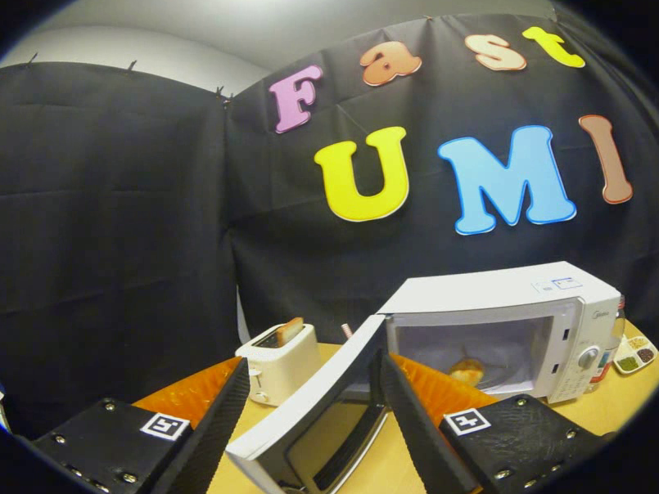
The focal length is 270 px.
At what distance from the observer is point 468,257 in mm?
664

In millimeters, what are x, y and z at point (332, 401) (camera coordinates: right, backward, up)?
(5, -217, -170)

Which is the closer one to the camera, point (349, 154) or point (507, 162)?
point (507, 162)

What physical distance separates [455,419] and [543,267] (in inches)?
22.44

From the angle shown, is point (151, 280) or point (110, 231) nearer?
point (110, 231)

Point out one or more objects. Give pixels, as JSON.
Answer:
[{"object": "white microwave", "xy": [525, 321]}]

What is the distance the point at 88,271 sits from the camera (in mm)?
534

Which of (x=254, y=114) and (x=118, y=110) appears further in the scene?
(x=254, y=114)

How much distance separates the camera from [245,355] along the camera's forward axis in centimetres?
46.9

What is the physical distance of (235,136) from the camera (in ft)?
3.50

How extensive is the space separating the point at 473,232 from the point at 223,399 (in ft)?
2.36

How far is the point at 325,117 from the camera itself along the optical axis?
0.87 m

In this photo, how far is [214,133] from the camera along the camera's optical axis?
1.01 m

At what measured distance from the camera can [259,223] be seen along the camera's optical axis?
3.305ft

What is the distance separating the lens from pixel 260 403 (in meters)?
0.49

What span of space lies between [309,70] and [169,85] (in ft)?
2.01

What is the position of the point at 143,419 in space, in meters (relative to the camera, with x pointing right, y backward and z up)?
(-0.062, -0.055, -0.068)

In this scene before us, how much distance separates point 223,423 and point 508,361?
56.5cm
